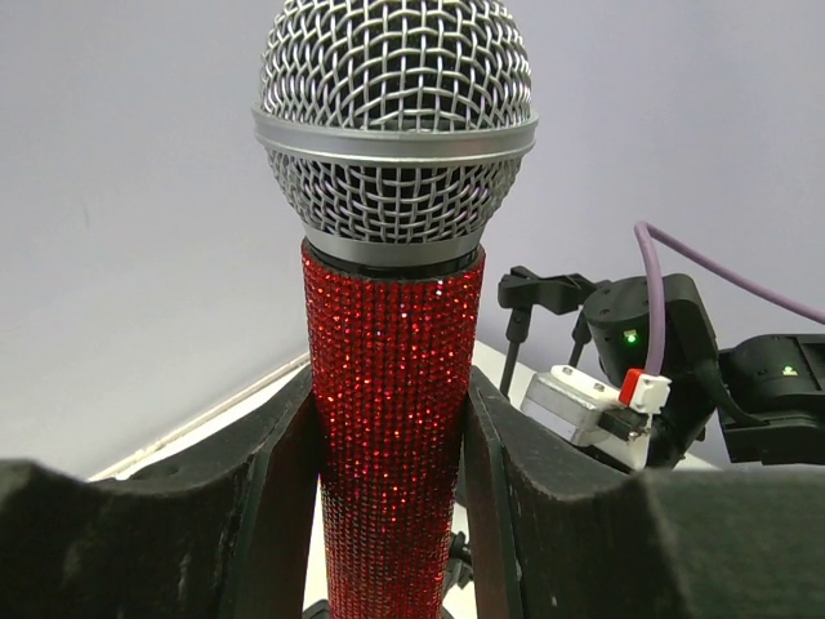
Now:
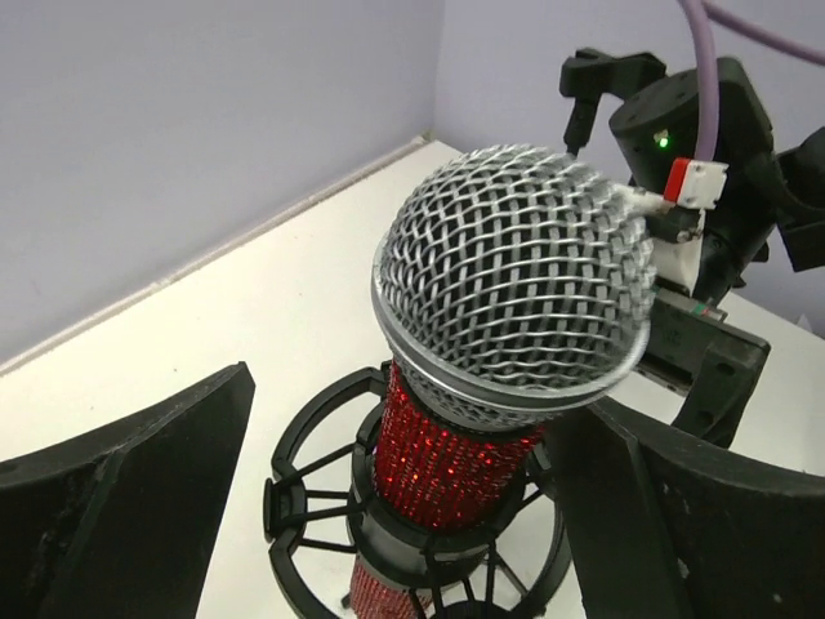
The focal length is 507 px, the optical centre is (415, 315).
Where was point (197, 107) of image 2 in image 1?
[195, 297]
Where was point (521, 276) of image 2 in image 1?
moved
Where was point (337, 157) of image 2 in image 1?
hidden
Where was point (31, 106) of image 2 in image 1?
[54, 311]
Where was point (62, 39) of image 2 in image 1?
[89, 259]
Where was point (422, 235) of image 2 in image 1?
moved
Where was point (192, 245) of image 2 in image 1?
[179, 412]
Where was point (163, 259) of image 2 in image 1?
[150, 428]
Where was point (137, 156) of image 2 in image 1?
[138, 342]
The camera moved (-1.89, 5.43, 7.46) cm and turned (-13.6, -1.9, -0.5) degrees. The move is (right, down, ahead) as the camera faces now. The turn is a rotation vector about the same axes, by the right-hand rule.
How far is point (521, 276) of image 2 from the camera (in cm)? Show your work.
In image 1: it moved, so can't triangulate
Depth by eye ≈ 8.3 cm
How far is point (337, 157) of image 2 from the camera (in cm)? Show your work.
In image 1: hidden, so can't triangulate
Depth by eye ≈ 78.9 cm
